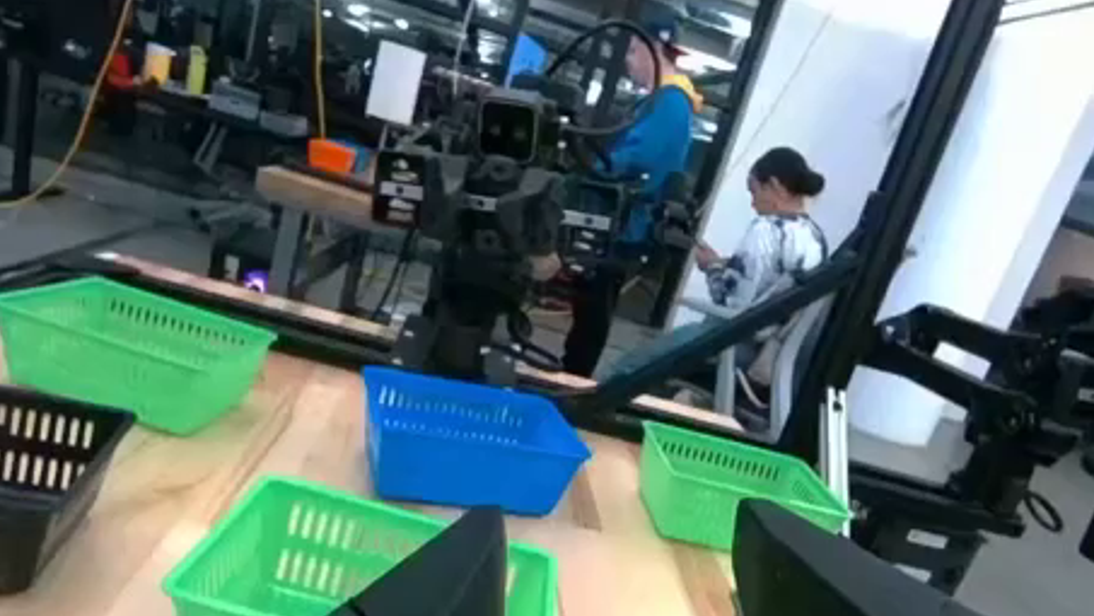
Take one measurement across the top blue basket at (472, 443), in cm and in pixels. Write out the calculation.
True size: about 14.9 cm
Edges: (368, 431), (587, 456)
Apparent size = sqrt((587 - 368)^2 + (456 - 431)^2) = 220 px
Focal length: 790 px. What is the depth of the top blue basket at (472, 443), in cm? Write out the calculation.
Depth = focal length * true size / apparent size = 790 * 14.9 / 220 = 53.5 cm
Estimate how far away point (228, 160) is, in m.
3.95
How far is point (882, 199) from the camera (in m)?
0.74
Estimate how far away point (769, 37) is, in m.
4.06
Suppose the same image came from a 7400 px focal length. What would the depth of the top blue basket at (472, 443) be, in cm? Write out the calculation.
Depth = focal length * true size / apparent size = 7400 * 14.9 / 220 = 501.2 cm
